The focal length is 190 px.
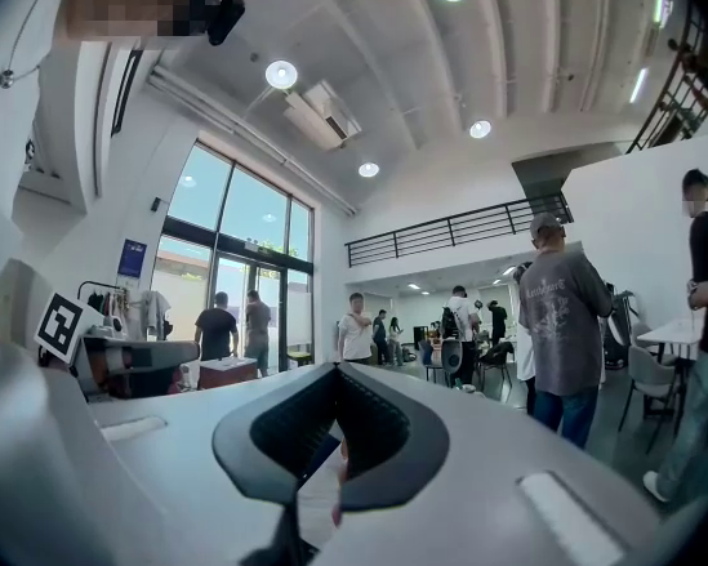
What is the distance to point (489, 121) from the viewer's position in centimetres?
386.3

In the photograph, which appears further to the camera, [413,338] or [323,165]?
[413,338]

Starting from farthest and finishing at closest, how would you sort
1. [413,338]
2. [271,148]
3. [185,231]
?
[413,338] → [271,148] → [185,231]

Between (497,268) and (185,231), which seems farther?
(497,268)

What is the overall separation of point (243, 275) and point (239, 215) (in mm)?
1188

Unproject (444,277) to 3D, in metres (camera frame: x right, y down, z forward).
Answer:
(2.637, -0.129, 5.468)

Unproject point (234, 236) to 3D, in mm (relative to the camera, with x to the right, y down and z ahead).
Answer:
(-2226, -845, 3188)

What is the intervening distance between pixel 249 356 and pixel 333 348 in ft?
7.55

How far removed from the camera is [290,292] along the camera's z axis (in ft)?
14.31

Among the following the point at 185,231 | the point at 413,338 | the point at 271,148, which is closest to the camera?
the point at 185,231

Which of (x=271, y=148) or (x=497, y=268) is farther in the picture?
(x=497, y=268)

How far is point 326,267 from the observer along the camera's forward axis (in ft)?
16.73

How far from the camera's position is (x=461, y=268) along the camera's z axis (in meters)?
4.67

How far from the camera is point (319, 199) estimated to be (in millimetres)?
5145

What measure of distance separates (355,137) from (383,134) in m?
0.78

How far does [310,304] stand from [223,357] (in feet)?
9.12

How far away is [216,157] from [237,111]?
109.2cm

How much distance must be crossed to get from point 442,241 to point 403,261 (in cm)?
113.4

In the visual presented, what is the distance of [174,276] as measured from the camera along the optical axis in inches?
90.17

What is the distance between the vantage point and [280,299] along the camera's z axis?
4.05 m

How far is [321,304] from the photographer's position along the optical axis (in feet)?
15.42

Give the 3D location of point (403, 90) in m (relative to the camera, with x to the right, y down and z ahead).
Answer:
(1.216, -4.386, 3.268)

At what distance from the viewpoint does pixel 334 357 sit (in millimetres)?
4757
